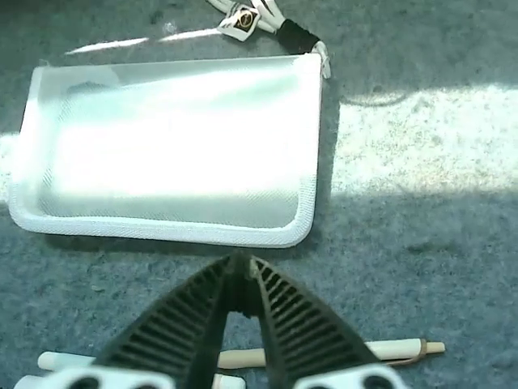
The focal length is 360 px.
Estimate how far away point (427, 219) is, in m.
0.23
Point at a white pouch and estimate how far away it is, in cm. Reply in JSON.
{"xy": [171, 138], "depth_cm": 27.4}
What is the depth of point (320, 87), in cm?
26.0
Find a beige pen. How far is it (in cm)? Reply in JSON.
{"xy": [388, 351], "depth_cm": 21.5}
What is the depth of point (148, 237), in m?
0.26
